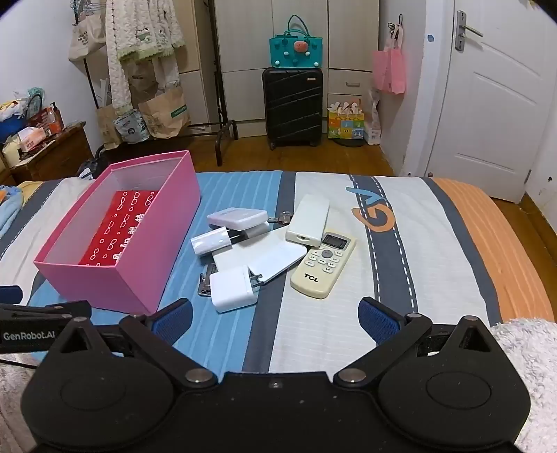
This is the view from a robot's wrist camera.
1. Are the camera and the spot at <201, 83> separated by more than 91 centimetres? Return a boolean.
True
